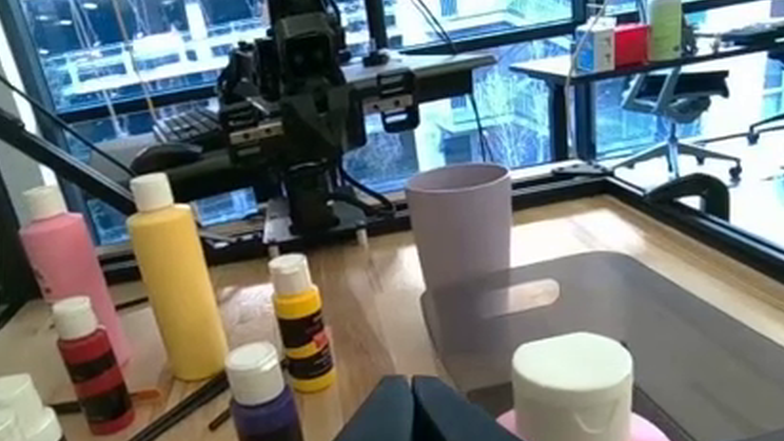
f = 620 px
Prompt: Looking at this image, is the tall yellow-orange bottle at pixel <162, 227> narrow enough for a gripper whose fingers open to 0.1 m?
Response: Yes

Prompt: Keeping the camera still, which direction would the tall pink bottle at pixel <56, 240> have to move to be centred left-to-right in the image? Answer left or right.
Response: Right

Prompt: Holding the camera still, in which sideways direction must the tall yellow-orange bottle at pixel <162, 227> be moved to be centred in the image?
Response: Right

